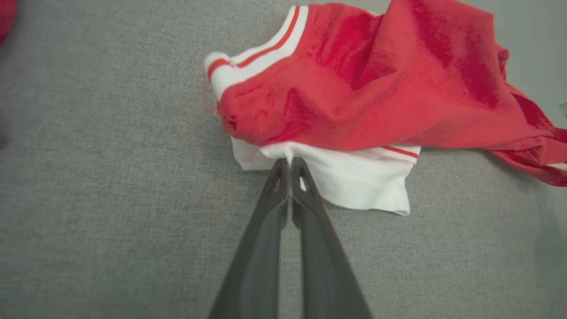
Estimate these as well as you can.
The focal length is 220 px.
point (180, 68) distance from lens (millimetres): 142
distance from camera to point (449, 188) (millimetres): 188
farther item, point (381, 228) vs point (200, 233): point (381, 228)
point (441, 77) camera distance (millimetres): 190
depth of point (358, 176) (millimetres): 144
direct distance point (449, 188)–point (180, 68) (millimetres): 240
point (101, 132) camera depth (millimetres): 115
